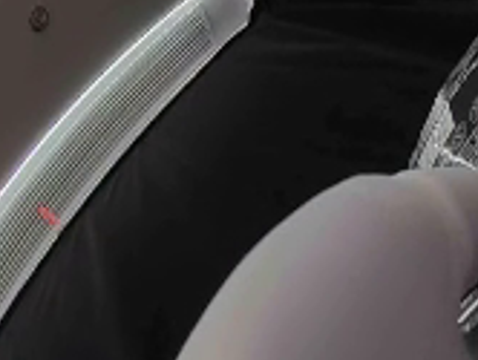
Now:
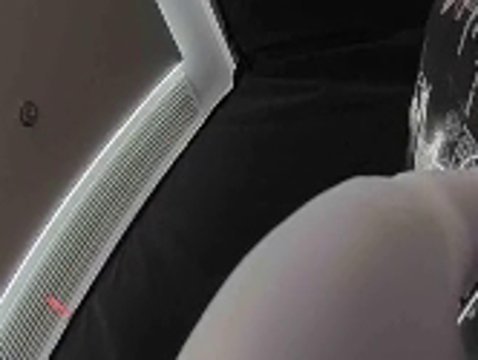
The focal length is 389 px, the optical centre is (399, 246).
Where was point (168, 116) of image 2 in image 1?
[180, 43]
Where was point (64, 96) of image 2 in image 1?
[77, 7]
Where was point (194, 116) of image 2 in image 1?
[205, 47]
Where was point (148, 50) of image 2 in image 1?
out of view
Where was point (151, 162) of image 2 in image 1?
[157, 87]
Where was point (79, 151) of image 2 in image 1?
[86, 64]
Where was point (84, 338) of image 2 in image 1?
[73, 253]
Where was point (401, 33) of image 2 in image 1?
[425, 0]
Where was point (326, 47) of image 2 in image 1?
[347, 1]
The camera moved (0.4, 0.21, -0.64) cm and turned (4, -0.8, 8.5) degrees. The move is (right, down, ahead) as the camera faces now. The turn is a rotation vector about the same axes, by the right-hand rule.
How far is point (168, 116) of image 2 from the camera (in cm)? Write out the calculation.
In image 1: (180, 43)
Lens distortion: too large to triangulate
Estimated depth ≈ 134.0 cm
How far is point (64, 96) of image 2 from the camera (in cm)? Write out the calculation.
In image 1: (77, 7)
Lens distortion: too large to triangulate
Estimated depth ≈ 96.8 cm
